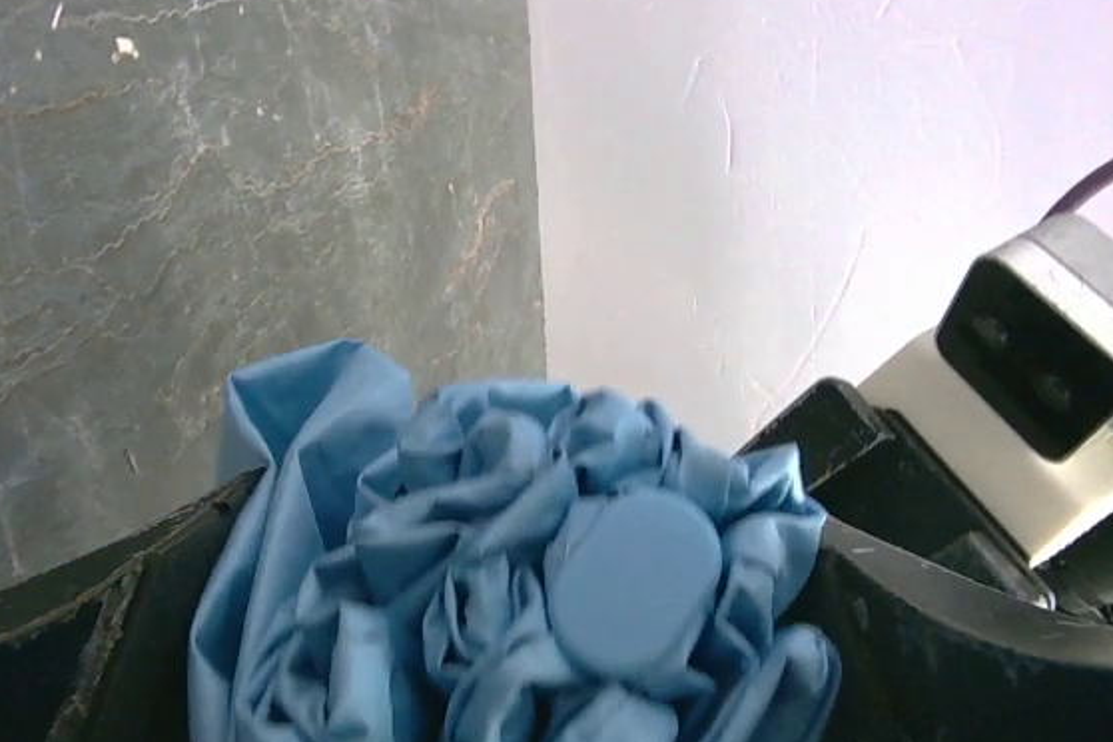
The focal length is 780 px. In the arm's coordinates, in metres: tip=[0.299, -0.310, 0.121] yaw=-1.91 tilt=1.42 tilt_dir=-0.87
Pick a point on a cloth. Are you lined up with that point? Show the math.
Cloth: pixel (483, 639)
Spot straight below the gripper: (26, 493)
Offset right in the picture ~ -0.061 m (measured parallel to the ground, though from here the point appears right of the landing spot)
Offset up in the picture ~ -0.017 m
Picture right, in the arm's axes = (cos(yaw), sin(yaw)) = (cos(-1.91), sin(-1.91)) = (-0.333, -0.943)
Picture up, in the arm's axes = (-sin(yaw), cos(yaw)) = (0.943, -0.333)
Move = offset right * picture right + offset up * picture up = -0.061 * (-0.333, -0.943) + (-0.017) * (0.943, -0.333) = (0.004, 0.063) m
Target = tip + move = (0.299, -0.310) + (0.004, 0.063) = (0.303, -0.247) m
Distance to move = sqrt(0.004**2 + 0.063**2) = 0.063 m
Lined up (within 0.02 m)? 0.063 >= 0.02, so no
